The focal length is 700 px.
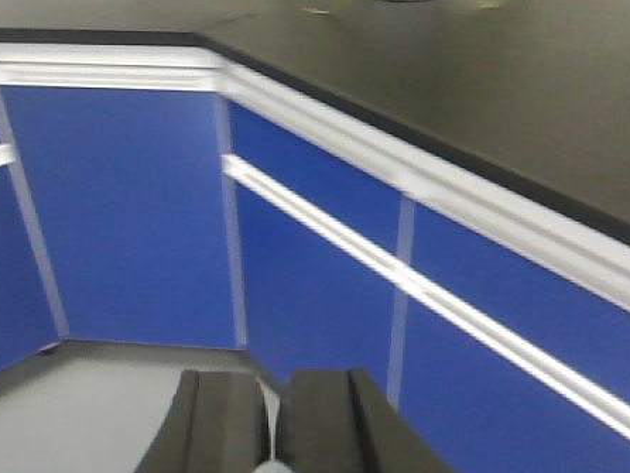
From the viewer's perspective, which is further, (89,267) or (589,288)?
(89,267)

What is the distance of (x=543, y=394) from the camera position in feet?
2.529

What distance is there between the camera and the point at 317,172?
3.117ft

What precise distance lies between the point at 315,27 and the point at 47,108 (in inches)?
17.90

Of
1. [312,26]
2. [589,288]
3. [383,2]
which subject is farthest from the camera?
[383,2]

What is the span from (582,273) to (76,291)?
977 mm

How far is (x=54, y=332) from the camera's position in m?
1.382

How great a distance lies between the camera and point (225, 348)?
1.370 metres

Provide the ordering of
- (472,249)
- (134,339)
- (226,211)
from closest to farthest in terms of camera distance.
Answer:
(472,249)
(226,211)
(134,339)

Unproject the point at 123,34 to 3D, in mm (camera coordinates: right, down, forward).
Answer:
(-281, -298, 1015)

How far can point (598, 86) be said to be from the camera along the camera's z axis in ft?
2.640

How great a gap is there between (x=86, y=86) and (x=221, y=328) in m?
0.521

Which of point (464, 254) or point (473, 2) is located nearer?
point (464, 254)

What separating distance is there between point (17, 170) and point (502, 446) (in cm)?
88.2

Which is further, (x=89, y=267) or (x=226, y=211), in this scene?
(x=89, y=267)

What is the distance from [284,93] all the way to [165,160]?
304 mm

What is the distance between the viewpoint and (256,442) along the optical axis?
0.316ft

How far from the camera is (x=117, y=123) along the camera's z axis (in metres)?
1.110

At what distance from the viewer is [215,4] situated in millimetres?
1094

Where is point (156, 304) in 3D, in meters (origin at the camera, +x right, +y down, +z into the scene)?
(-0.306, 0.132, 1.329)

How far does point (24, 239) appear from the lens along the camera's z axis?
125.0 cm

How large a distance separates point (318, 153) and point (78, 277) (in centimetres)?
62.6

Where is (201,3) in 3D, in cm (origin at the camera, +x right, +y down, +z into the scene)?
(-18.0, -37.0, 110.1)
